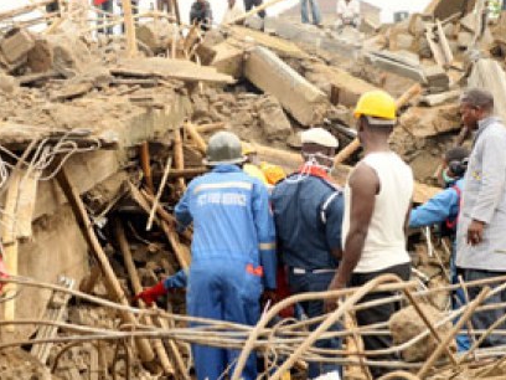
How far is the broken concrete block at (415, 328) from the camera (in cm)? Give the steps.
Endpoints: (389, 326), (451, 326)
True span ≈ 26.2 cm
Apparent span = 451 - 389 = 62 px
Focal length ≈ 1130 px
Depth = focal length · true span / apparent span = 1130 · 26.2 / 62 = 477.5 cm
